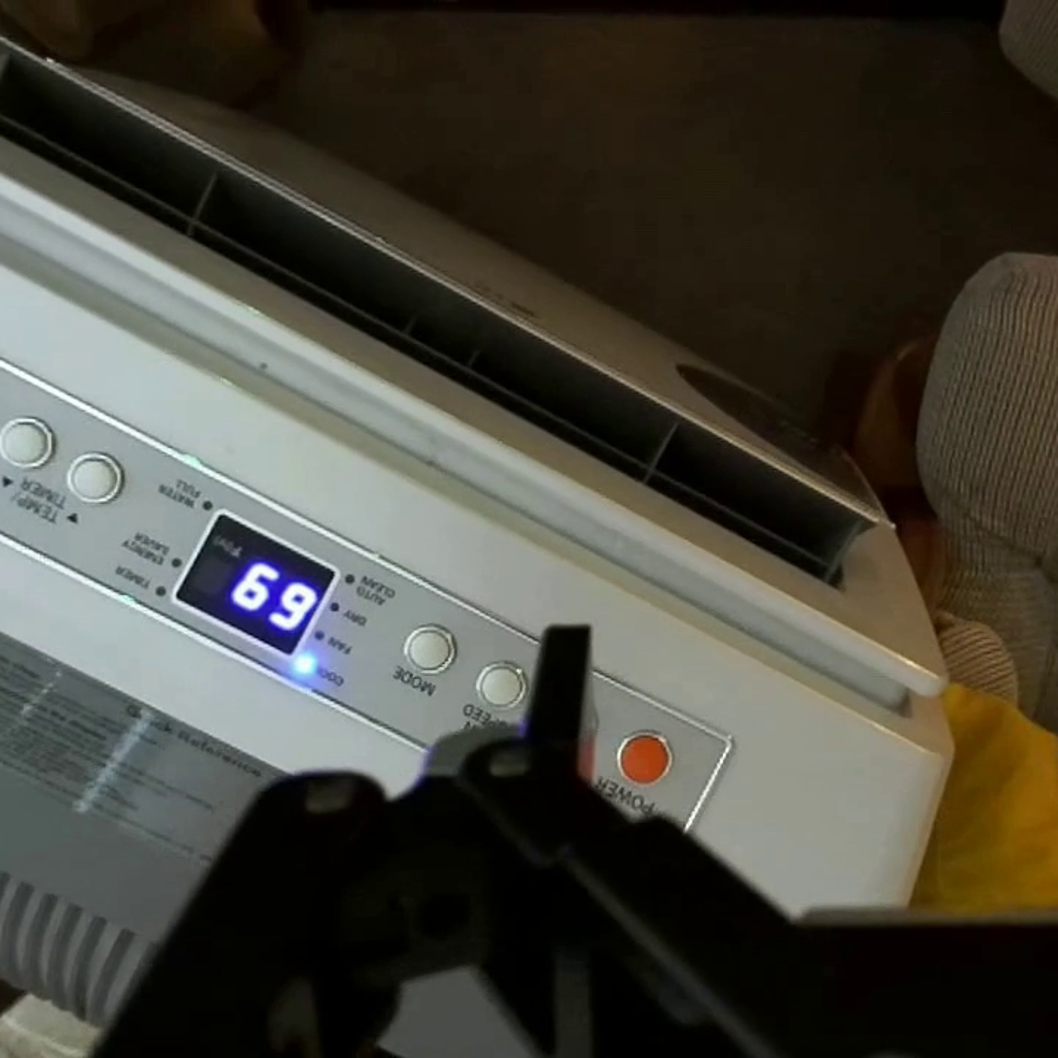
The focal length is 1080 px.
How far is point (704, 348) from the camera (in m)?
1.059
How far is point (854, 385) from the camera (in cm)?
82.4
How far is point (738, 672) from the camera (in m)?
0.348
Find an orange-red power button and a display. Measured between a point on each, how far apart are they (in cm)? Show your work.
Orange-red power button: pixel (644, 754), depth ≈ 34.9 cm
Display: pixel (253, 585), depth ≈ 33.7 cm
Gap in the image plane ≈ 13.4 cm
Depth gap = 34.9 − 33.7 = 1.2 cm
Distance = √(gap in the image plane² + depth gap²) = √(13.4² + 1.2²) = 13.5 cm
